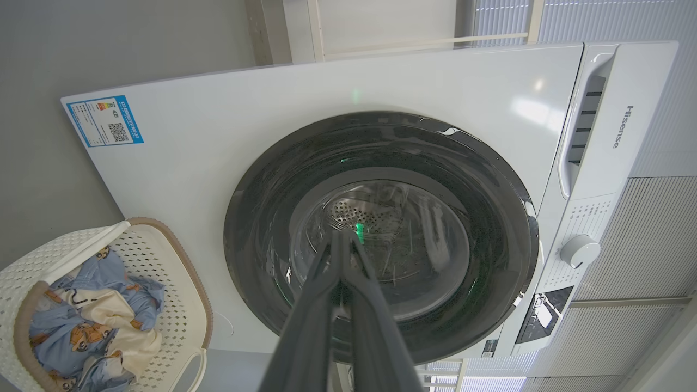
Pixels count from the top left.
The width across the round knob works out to 5.0 cm.
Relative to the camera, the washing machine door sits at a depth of 46.5 cm.
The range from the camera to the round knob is 38.1 cm.
